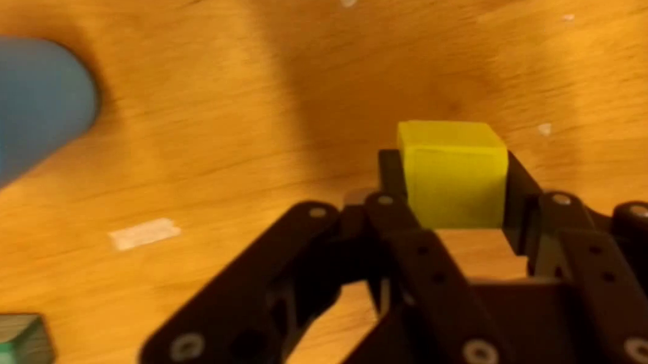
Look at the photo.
- Is the measured width of the yellow block @ [457, 187] below 5.3 cm?
- Yes
- Would the yellow block @ [457, 187] have to shift to the right or to the left to be centred horizontally in the shot?
- Left
- Considering only the vertical axis of the image, is the cup down or up from the yellow block @ [457, 187]?
- Up
- With respect to the picture, does the yellow block @ [457, 187] head down or up to reach the green block @ [14, 339]?
- Down
- Which horizontal direction does the yellow block @ [457, 187] take toward the cup in this image, right or left?
- Left
- To place the green block @ [14, 339] at the yellow block @ [457, 187], which direction across the image would it travel, left or right?
- Right
- Moving the yellow block @ [457, 187] so it sits at the green block @ [14, 339]: farther from the camera, or closer to the camera?
- Farther
